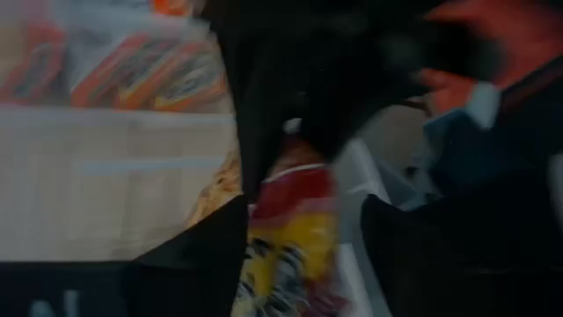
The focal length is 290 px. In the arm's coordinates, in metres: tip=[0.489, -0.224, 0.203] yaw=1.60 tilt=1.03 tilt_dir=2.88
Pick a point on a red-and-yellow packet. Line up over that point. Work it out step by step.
Red-and-yellow packet: at (295, 233)
Spot straight below the gripper: (308, 211)
Error right in the image: about -0.003 m
Error up in the image: about -0.007 m
Image right, in the arm's axes = (cos(yaw), sin(yaw)) = (cos(1.60), sin(1.60)) = (-0.029, 1.000)
Image up, in the arm's axes = (-sin(yaw), cos(yaw)) = (-1.000, -0.029)
Move = error right * image right + error up * image up = -0.003 * (-0.029, 1.000) + (-0.007) * (-1.000, -0.029) = (0.007, -0.003) m
New position = tip + move = (0.489, -0.224) + (0.007, -0.003) = (0.496, -0.227) m
Distance to move = sqrt(0.007^2 + (-0.003)^2) = 0.008 m
Lined up before moving (within 0.02 m)? 0.008 < 0.02, so yes
